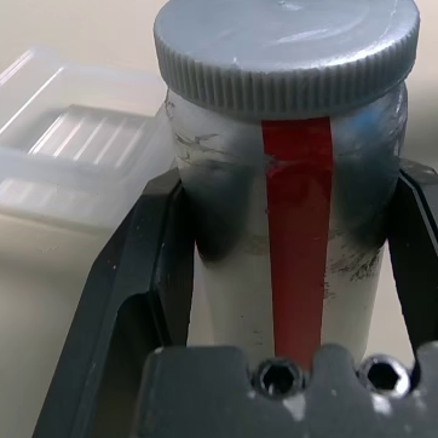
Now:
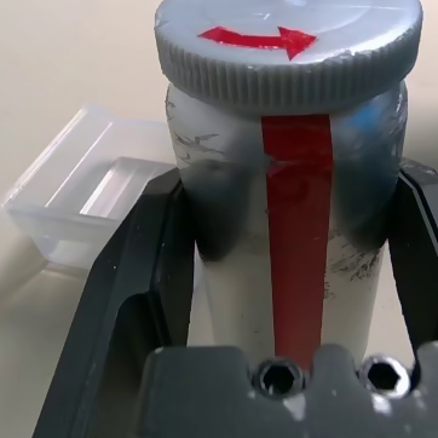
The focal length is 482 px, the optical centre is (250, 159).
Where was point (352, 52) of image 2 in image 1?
moved
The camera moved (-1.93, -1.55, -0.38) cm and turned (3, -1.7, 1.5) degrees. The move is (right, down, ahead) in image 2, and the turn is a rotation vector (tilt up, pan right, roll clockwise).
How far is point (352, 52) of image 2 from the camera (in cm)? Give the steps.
Match in image 1: it moved, so can't triangulate
Depth by eye ≈ 7.6 cm
